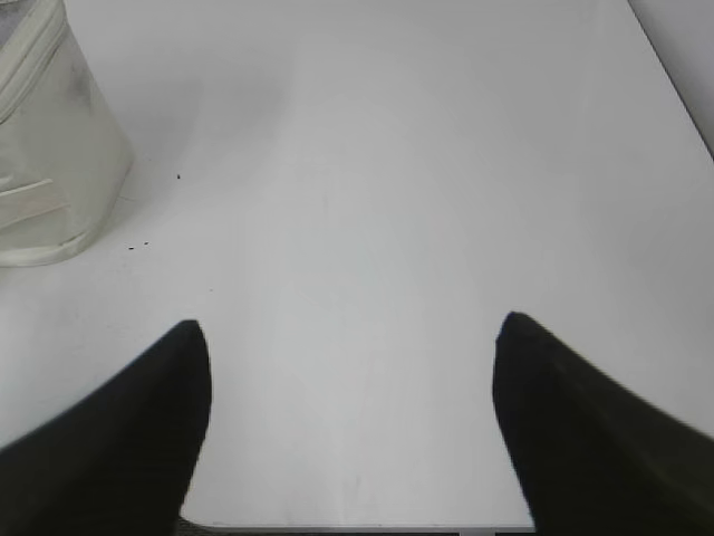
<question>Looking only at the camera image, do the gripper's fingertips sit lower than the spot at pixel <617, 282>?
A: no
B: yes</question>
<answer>B: yes</answer>
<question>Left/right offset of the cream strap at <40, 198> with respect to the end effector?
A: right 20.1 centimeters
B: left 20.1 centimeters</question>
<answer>B: left 20.1 centimeters</answer>
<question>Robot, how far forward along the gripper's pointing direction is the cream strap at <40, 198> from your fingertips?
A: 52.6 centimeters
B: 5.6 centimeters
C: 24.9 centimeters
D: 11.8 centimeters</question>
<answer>C: 24.9 centimeters</answer>
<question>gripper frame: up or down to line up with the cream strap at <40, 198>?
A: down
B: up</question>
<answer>A: down</answer>
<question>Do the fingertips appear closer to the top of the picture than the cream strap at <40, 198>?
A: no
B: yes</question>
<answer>A: no</answer>
